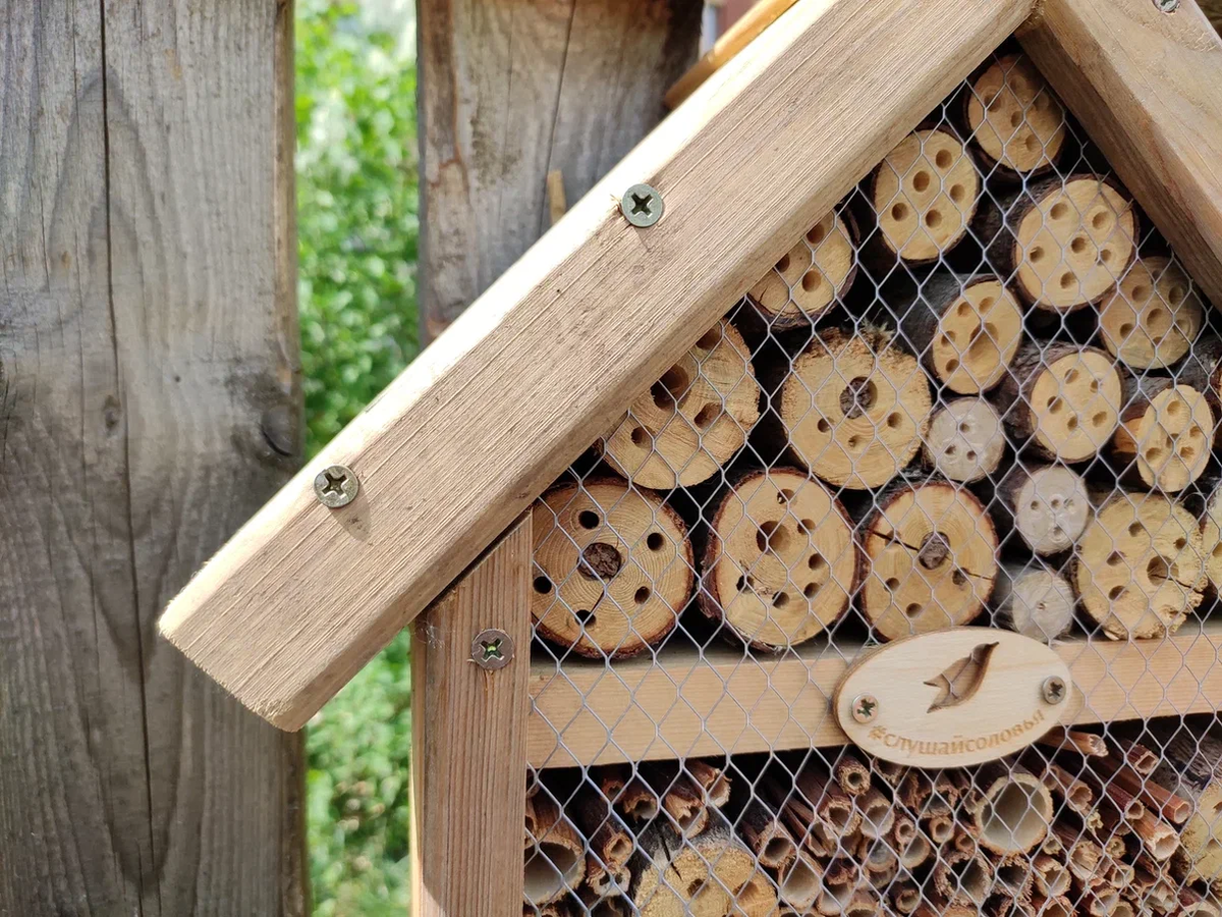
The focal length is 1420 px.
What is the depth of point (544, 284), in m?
0.281
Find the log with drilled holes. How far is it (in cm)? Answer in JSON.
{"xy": [777, 558], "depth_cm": 33.2}
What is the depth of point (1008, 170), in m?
0.348
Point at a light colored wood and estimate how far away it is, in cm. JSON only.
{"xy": [949, 696], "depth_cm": 33.5}
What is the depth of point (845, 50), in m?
0.294
